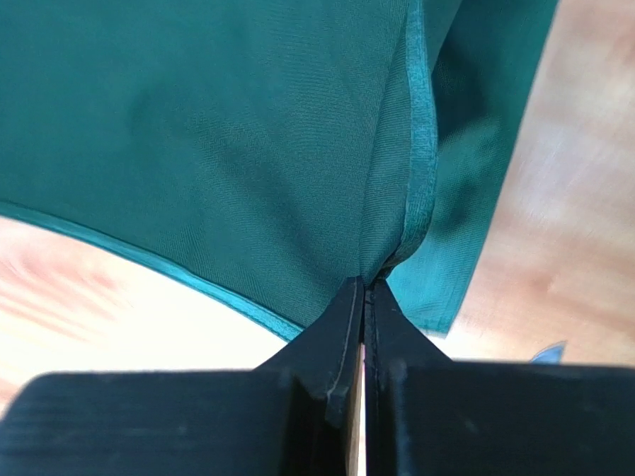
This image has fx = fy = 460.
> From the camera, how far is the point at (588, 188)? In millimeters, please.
175 millimeters
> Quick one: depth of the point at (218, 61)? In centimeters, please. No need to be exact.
17 centimeters
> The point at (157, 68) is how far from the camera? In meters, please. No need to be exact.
0.18 meters
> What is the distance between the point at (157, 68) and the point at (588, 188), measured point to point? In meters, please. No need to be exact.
0.18 meters
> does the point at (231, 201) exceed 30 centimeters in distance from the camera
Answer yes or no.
no
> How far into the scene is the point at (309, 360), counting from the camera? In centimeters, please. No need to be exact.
8 centimeters
